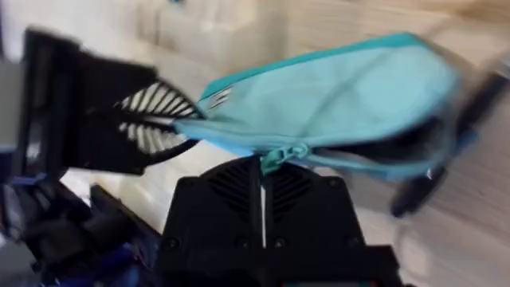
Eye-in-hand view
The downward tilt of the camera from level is 53°.
